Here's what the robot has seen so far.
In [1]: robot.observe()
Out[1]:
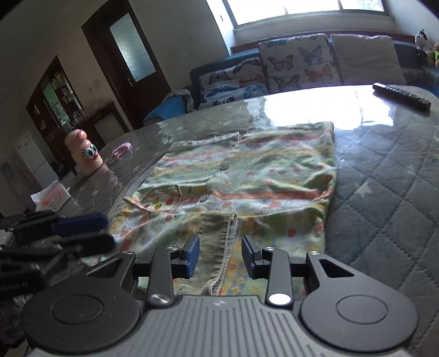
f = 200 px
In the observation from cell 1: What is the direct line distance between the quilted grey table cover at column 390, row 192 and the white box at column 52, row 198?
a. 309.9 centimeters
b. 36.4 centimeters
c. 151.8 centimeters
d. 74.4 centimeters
d
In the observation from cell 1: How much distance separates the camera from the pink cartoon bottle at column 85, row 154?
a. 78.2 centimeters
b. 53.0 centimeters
b
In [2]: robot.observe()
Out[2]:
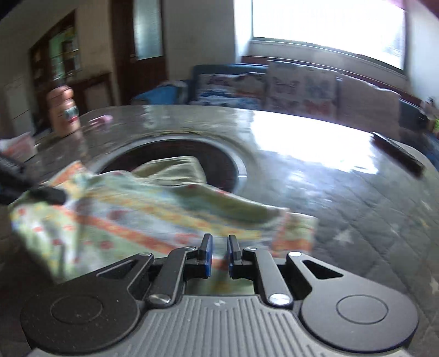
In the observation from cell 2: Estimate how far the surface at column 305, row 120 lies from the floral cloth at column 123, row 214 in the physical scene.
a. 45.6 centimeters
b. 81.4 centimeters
a
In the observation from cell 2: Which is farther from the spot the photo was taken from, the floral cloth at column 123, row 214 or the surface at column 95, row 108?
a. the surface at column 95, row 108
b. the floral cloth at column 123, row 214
a
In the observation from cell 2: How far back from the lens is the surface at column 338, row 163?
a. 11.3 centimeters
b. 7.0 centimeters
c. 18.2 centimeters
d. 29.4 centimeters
d
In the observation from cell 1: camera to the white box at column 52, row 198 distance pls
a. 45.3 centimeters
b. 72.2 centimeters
a
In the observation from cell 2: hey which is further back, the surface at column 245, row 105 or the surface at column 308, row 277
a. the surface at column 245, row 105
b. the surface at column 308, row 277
a
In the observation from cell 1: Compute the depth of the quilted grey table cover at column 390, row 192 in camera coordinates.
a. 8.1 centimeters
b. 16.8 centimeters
b
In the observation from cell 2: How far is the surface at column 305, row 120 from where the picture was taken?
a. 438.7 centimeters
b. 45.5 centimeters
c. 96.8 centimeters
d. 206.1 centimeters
b
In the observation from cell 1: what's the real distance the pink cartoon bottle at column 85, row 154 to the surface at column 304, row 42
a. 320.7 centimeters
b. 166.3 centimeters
b
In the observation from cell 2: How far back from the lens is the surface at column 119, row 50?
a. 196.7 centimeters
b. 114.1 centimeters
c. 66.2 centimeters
a
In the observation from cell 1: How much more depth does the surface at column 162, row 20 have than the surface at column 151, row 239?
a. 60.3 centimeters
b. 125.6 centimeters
b
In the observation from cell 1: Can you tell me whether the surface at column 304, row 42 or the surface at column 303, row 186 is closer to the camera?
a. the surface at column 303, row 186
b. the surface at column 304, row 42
a
